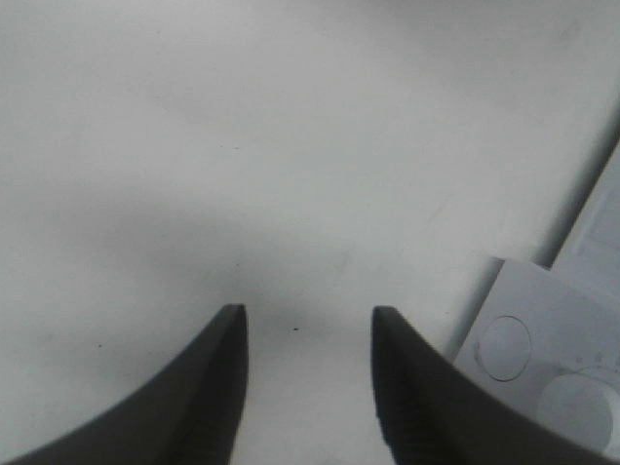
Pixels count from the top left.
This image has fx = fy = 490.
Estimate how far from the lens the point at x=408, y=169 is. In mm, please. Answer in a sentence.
The distance between the camera and the point at x=408, y=169 comes out to 277 mm.
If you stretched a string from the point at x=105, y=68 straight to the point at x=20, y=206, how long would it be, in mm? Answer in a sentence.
The Euclidean distance from the point at x=105, y=68 to the point at x=20, y=206 measures 74 mm.
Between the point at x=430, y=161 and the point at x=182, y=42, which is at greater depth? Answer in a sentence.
From the camera's viewpoint, the farther of the point at x=430, y=161 and the point at x=182, y=42 is the point at x=430, y=161.
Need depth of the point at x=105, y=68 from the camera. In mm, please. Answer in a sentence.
In this image, the depth of the point at x=105, y=68 is roughly 217 mm.
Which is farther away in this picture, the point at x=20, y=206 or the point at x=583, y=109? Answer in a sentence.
Out of the point at x=20, y=206 and the point at x=583, y=109, the one further from the camera is the point at x=583, y=109.
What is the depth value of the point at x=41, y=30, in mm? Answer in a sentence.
The point at x=41, y=30 is at a depth of 206 mm.
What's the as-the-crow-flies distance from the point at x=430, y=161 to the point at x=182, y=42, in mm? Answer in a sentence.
A straight line from the point at x=430, y=161 to the point at x=182, y=42 would be 148 mm long.
